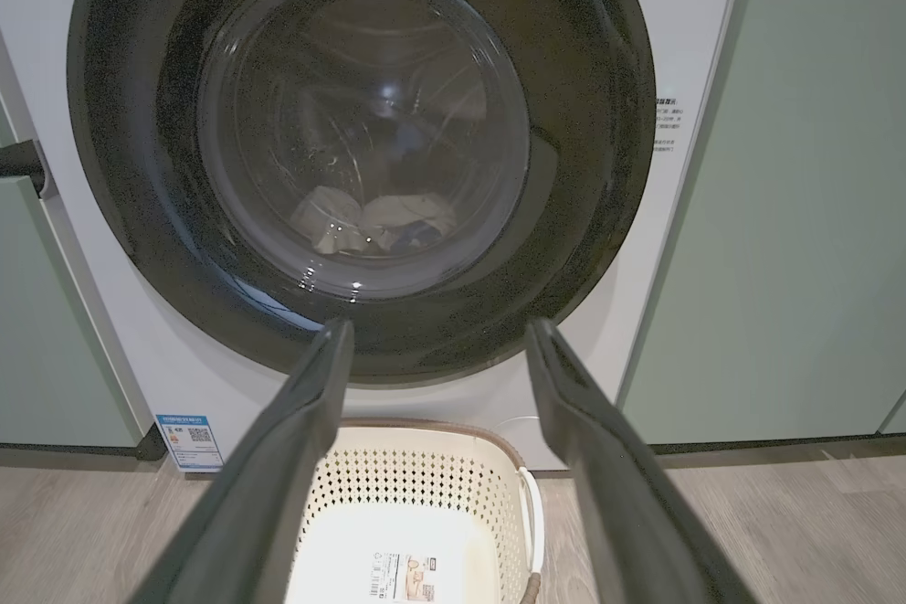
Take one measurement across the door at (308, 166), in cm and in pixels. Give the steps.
Physical size ~ 47.0 cm
Edge pixels: (82, 166), (648, 166)
Size in the image = 648 - 82 = 566 px
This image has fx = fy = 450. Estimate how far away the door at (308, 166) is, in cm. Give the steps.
Distance = focal length * physical size / size in the image = 450 * 47.0 / 566 = 37.4 cm
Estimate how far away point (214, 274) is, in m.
0.435
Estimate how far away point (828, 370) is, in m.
0.558
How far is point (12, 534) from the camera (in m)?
0.588
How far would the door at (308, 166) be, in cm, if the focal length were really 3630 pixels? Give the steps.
Distance = focal length * physical size / size in the image = 3630 * 47.0 / 566 = 301.4 cm
